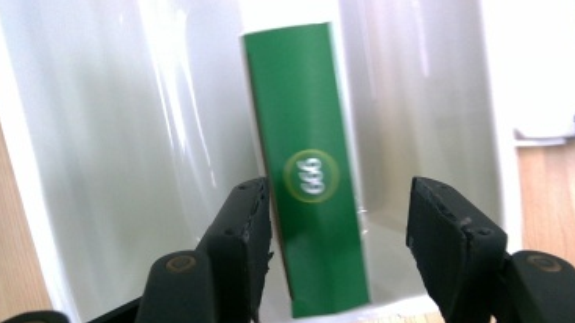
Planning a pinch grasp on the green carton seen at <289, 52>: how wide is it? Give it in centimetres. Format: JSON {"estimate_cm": 2.8}
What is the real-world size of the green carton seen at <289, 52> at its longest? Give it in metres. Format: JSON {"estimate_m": 0.100}
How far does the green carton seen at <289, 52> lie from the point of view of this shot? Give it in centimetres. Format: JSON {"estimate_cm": 11.0}
